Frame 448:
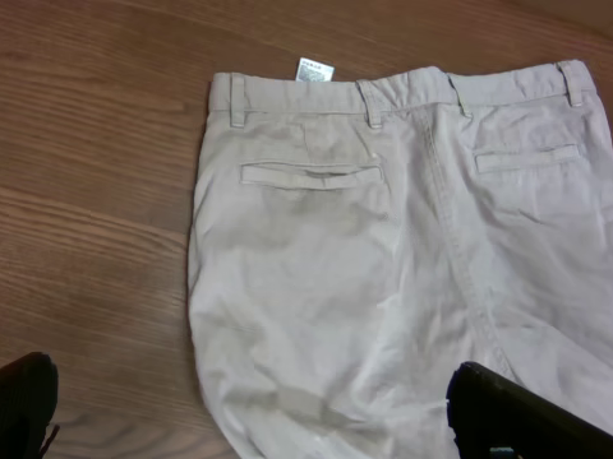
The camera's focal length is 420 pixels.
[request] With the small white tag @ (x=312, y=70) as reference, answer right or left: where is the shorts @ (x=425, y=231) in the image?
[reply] Right
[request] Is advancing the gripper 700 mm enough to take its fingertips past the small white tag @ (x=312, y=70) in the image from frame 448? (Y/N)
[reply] Y
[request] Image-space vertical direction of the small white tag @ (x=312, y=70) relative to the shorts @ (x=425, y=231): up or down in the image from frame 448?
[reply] Up
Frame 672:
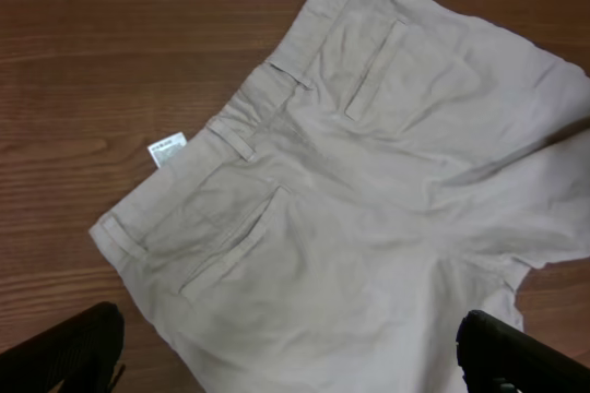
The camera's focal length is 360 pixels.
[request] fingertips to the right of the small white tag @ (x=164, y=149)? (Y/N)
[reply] Y
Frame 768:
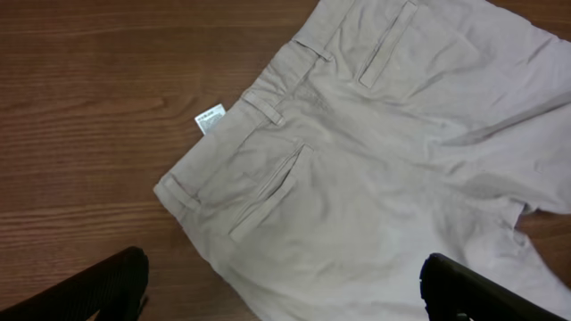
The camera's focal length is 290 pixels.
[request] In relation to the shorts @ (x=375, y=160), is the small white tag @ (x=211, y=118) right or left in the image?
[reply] Left
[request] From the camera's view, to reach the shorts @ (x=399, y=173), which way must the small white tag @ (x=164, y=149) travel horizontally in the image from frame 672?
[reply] Right
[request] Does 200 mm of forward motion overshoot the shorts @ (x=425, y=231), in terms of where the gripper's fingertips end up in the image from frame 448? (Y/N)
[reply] N
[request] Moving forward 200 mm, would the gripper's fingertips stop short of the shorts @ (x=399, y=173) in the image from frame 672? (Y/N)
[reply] Y
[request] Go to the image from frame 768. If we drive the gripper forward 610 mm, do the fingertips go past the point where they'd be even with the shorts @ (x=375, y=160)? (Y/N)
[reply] Y
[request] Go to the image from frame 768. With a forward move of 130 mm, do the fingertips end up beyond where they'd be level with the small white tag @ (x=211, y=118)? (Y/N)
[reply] N
